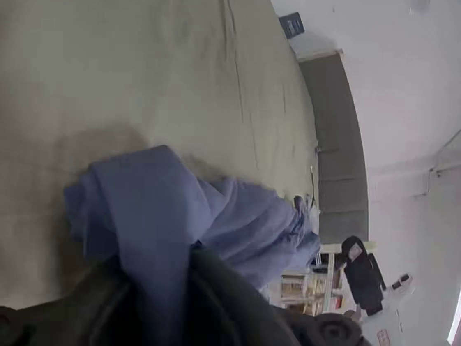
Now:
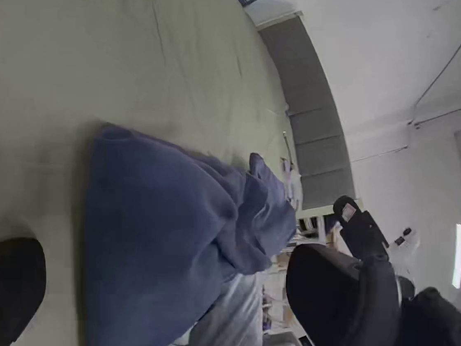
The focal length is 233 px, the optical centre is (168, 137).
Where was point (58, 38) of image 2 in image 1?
[186, 103]
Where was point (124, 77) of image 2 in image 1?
[220, 132]
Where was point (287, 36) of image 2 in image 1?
[325, 72]
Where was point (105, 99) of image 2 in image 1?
[210, 152]
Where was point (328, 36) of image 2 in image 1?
[364, 76]
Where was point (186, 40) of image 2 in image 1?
[253, 91]
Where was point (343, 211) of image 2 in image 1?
[350, 251]
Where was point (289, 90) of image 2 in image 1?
[321, 127]
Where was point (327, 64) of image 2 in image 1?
[360, 103]
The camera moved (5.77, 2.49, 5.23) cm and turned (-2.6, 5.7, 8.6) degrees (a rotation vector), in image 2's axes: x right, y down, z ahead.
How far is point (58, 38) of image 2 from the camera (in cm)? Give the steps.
Same point in image 1: (186, 103)
Lens distortion: too large to triangulate
Depth ≈ 12.3 cm
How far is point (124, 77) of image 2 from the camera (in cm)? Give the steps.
Same point in image 1: (220, 132)
Lens distortion: small
Corrected for the turn = (220, 132) rotated by (2.6, -5.7, -8.6) degrees = (194, 116)
Parallax in x = 194 - 124 = 70 px
Pixels from centre = 194 - 168 = 26 px
Depth = (focal length · move right - pixels from centre · move ahead) / parallax = (233 · 5.77 - 26 · 5.23) / 70 = (1344.41 - 135.98) / 70 = 1208.43 / 70 = 17.3 cm
